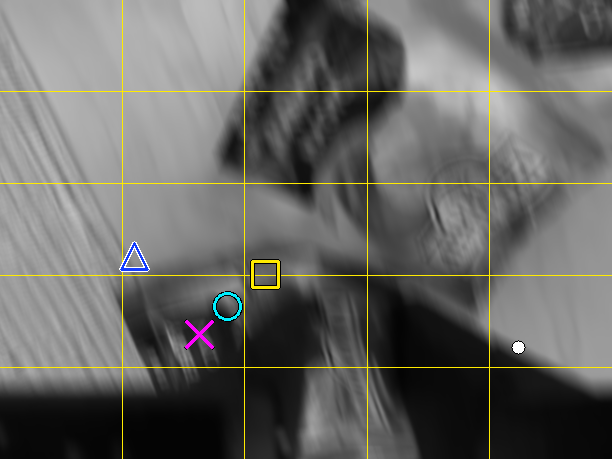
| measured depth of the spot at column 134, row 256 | 11 centimeters |
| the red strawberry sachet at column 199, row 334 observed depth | 11 centimeters |
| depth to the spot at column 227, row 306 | 11 centimeters |
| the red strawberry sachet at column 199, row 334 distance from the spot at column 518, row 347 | 9 centimeters |
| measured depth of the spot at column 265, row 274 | 11 centimeters |
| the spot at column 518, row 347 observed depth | 11 centimeters |
